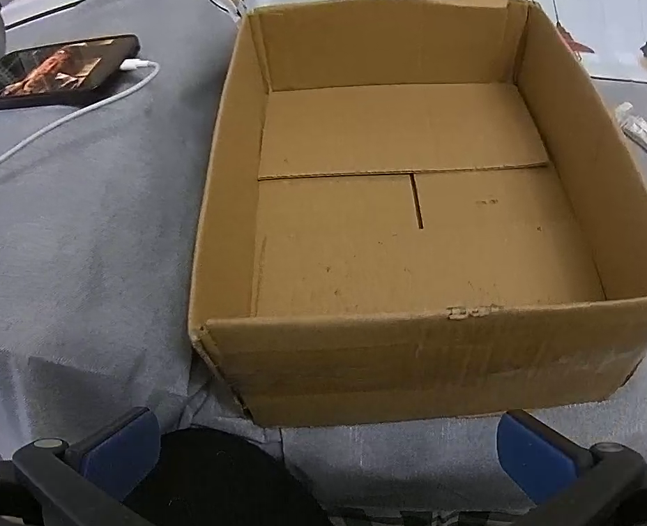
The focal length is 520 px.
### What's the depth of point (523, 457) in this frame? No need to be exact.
12 centimeters

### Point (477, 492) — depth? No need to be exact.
33 centimeters

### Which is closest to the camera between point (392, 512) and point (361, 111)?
Point (392, 512)

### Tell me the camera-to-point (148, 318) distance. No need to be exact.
32 centimeters

